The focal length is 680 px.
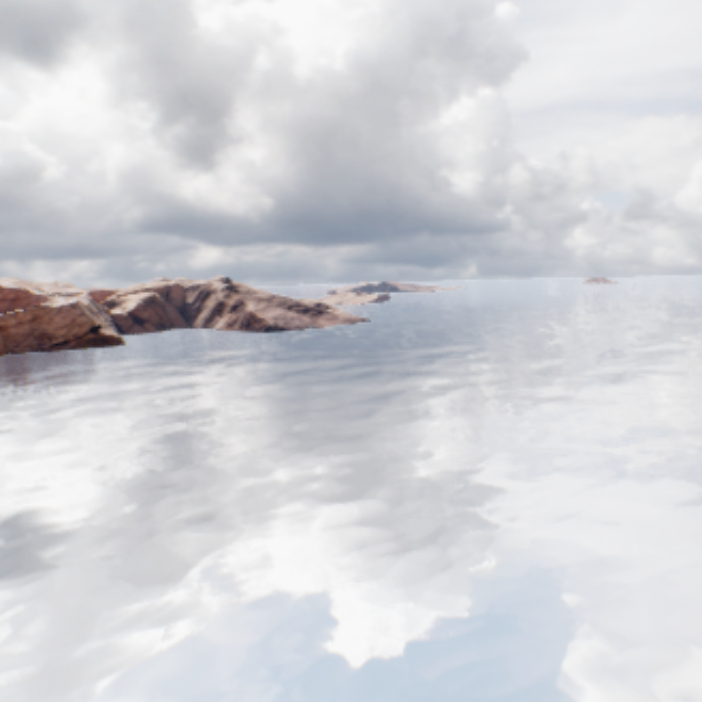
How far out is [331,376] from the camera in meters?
76.6

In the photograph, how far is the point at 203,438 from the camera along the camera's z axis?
5139 centimetres

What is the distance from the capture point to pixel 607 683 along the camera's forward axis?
63.3ft

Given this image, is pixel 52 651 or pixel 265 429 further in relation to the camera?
pixel 265 429

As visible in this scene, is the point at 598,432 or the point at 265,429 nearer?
the point at 598,432

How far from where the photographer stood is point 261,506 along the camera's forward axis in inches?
1422

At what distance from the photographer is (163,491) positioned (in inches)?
1562

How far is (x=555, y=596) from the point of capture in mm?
24423

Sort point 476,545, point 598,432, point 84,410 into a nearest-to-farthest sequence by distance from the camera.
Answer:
point 476,545
point 598,432
point 84,410

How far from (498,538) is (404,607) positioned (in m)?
6.84

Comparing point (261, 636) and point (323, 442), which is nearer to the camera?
point (261, 636)

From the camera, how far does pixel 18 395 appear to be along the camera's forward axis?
74.2m

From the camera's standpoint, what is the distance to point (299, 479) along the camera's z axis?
40325mm

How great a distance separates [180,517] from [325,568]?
10250 millimetres

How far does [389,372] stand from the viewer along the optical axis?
7752cm

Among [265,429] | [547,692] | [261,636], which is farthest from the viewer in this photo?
[265,429]

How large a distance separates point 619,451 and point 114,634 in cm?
2993

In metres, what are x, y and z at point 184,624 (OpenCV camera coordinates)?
(-5.45, 9.26, 24.96)

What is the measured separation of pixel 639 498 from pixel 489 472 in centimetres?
866

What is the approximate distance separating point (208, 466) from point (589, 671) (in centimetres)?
2871

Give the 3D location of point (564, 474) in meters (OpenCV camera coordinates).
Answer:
(12.13, 7.00, 37.72)

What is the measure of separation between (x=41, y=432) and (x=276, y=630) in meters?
39.0

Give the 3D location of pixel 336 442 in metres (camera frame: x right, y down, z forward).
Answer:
(-0.72, 6.27, 47.80)
